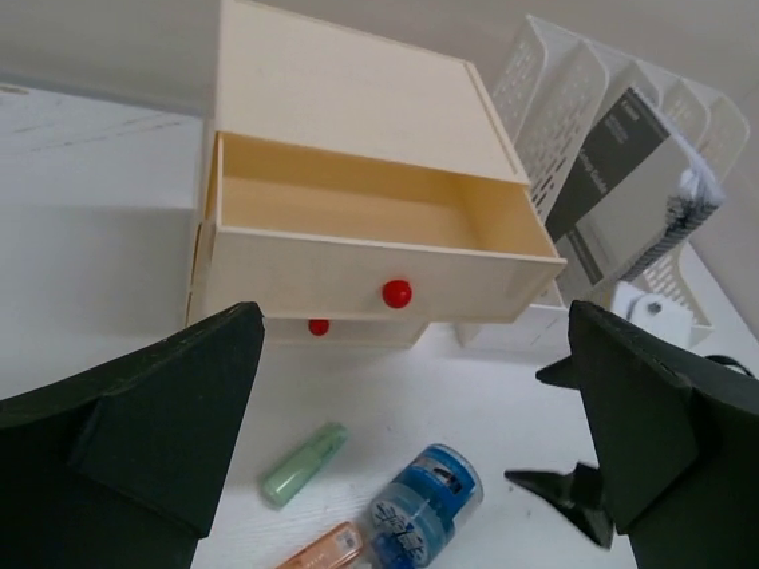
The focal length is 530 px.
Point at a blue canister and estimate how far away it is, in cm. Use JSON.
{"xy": [430, 501], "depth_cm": 39.4}
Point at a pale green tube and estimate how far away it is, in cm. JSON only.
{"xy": [296, 469], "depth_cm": 42.0}
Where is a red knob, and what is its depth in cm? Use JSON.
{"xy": [396, 293], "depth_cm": 32.4}
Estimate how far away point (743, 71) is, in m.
0.853
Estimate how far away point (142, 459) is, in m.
0.088
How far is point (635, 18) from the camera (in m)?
0.729
